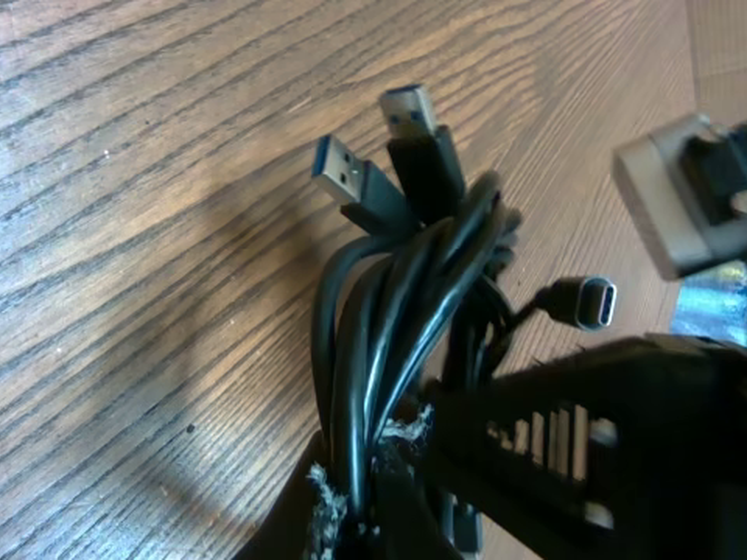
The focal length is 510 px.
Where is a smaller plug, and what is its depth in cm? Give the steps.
Pixel: (576, 301)
Endpoints: (539, 304), (613, 304)
Apparent size = 613 - 539 = 74 px
True size ≈ 2.2 cm
Distance = focal length × true size / apparent size = 510 × 2.2 / 74 = 15.2 cm
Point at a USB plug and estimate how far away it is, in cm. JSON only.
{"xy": [380, 195], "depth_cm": 14.0}
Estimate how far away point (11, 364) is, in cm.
10.9
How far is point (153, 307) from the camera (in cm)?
13.2
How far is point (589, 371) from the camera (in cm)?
13.8
